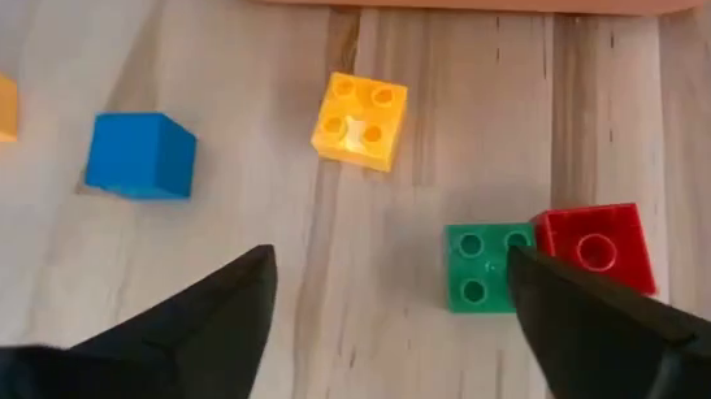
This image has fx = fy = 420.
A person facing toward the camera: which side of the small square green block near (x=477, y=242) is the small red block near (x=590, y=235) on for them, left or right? left
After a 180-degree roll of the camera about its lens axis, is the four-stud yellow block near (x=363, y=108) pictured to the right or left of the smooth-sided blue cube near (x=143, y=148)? left
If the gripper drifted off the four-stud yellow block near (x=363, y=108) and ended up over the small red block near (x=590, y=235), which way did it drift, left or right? right
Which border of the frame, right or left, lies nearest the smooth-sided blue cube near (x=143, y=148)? left
